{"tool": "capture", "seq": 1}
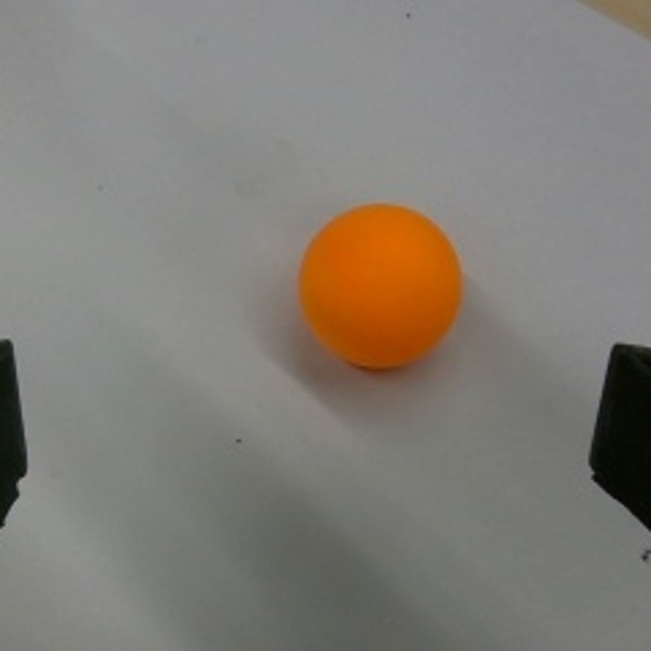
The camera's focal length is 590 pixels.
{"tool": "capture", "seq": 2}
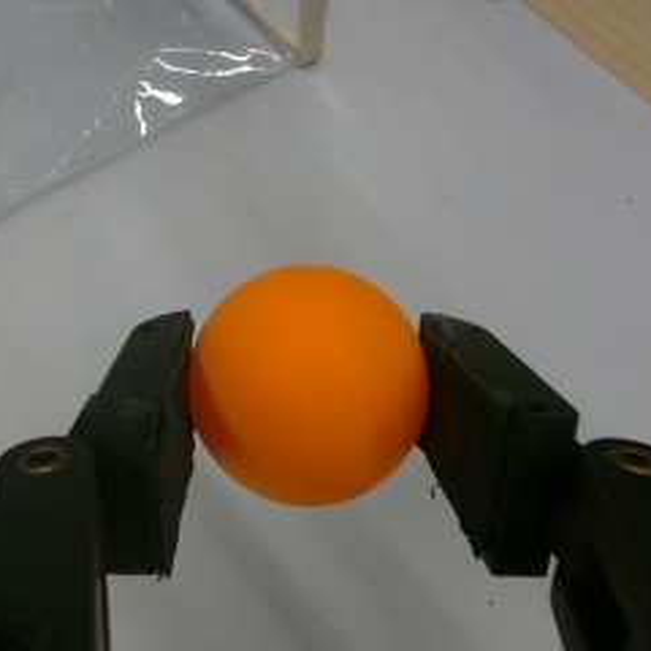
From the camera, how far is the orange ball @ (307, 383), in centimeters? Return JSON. {"answer_cm": 7.8}
